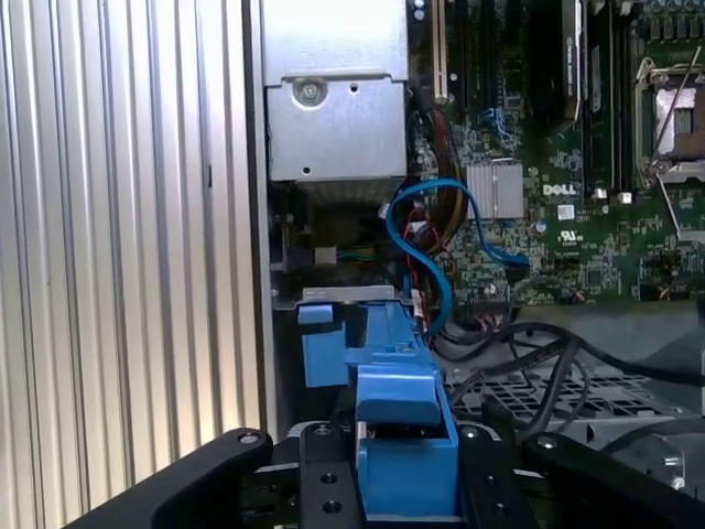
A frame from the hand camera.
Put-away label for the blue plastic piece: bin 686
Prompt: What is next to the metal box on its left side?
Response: A ridged, silvery metal surface

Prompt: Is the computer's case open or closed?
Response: Open, with its insides showing

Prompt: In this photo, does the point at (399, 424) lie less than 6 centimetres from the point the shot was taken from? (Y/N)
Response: N

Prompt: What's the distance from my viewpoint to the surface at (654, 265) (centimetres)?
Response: I'd estimate 34.7 centimetres.

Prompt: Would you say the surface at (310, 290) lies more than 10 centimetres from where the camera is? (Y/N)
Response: Y

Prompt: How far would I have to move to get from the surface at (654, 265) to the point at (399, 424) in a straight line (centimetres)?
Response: Looks like 33.3 centimetres.

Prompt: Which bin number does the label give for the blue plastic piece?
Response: The label says it goes in bin 686.

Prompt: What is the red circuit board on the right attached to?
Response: The circuit board is green, not red

